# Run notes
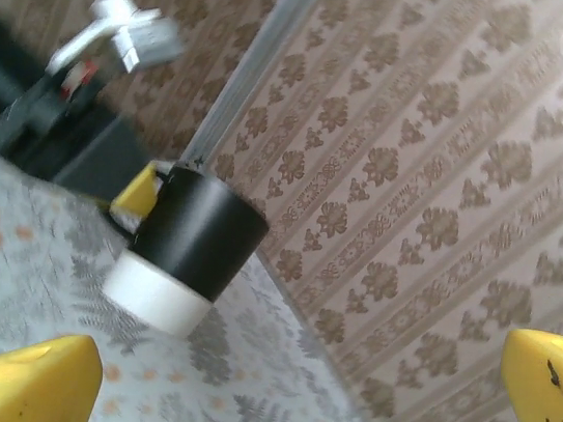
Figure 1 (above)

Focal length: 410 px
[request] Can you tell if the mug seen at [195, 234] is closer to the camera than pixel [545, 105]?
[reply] yes
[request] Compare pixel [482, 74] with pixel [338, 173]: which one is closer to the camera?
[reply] It looks like pixel [482, 74] is nearer.
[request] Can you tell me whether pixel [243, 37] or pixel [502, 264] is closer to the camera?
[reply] Should be pixel [502, 264].
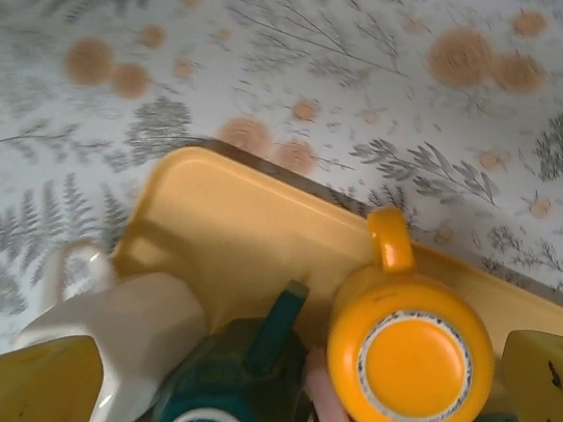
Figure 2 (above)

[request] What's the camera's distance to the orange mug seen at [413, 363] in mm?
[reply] 184 mm from the camera.
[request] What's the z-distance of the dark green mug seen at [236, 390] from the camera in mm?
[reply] About 191 mm.
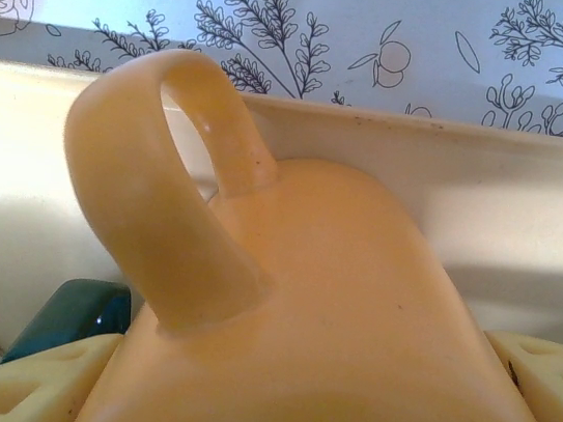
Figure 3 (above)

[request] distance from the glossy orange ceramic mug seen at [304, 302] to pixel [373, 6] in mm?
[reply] 90 mm or so.
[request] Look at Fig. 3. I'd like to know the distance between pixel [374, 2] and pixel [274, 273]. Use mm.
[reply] Straight line: 86 mm.
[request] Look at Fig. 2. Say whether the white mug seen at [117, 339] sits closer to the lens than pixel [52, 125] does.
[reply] yes
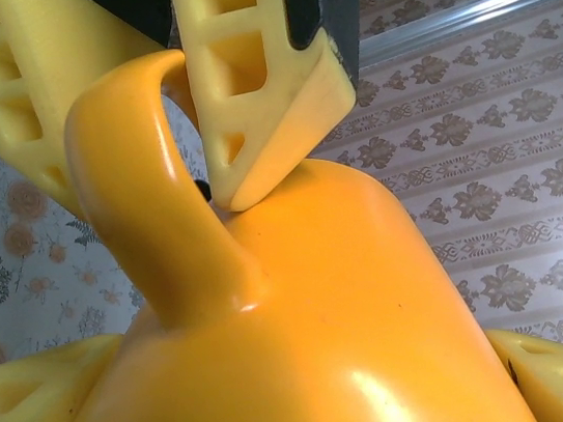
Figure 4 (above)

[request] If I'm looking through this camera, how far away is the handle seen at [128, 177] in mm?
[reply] Around 48 mm.
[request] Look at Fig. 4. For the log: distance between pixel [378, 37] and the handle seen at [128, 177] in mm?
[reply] 832 mm
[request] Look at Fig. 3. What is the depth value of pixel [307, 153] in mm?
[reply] 125 mm or so.
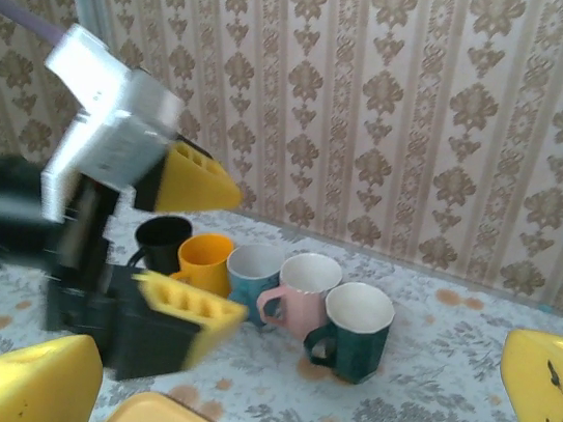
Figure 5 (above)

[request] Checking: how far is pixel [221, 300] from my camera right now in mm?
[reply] Looks like 209 mm.
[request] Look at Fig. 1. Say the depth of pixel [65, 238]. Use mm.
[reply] That's 570 mm.
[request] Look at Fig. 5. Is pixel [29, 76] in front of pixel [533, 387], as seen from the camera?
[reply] no
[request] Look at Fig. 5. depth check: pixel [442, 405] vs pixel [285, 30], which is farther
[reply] Pixel [285, 30] is farther.
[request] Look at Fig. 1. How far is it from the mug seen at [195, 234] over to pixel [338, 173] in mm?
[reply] Somewhere around 501 mm.
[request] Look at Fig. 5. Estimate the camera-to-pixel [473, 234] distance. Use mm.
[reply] 681 mm, roughly.
